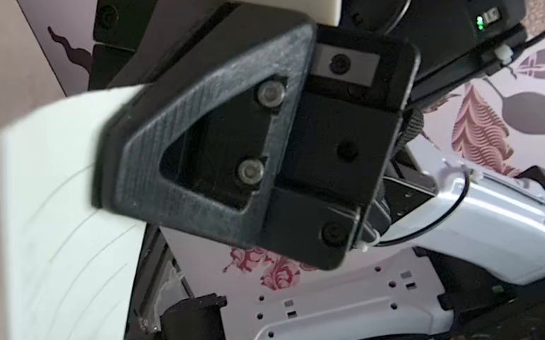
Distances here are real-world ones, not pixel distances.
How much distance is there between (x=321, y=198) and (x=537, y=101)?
696 mm

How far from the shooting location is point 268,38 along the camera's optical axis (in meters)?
0.126

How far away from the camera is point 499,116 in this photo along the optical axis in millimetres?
778

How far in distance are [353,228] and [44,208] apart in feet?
0.349

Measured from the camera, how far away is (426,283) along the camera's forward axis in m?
0.484

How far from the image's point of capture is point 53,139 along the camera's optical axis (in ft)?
0.214

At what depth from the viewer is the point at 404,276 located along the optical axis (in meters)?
0.495

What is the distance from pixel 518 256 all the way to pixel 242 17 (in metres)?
0.337

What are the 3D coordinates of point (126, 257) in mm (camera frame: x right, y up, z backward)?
(-32, -19, -102)

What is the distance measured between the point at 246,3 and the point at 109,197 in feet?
0.275

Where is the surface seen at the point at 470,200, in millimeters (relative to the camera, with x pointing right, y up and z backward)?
(117, -19, -361)

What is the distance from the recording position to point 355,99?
162 millimetres

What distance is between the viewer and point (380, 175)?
16.0 cm

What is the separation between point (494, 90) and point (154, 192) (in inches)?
29.28

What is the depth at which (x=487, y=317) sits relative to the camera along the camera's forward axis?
1.511ft

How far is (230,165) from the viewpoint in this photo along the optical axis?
0.141 m

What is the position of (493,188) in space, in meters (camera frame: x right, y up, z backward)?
(0.136, -0.012, -0.378)

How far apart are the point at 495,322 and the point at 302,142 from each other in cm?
36.0
